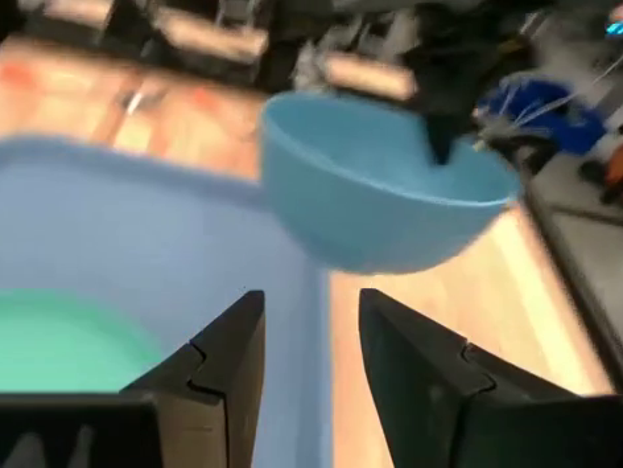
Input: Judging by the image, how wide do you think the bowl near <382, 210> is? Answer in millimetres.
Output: 117
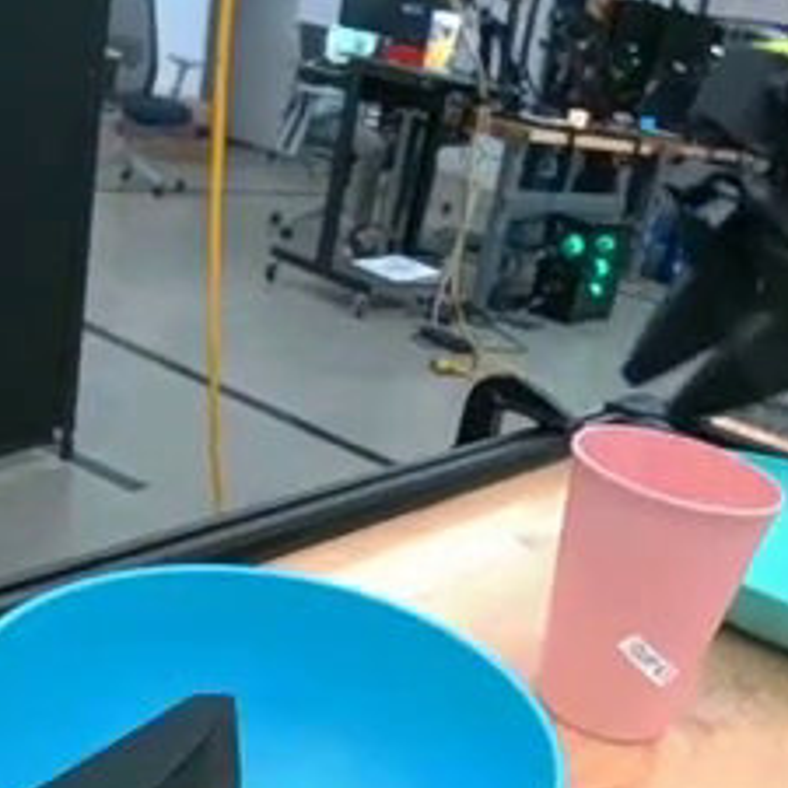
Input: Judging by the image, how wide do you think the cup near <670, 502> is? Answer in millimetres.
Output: 65
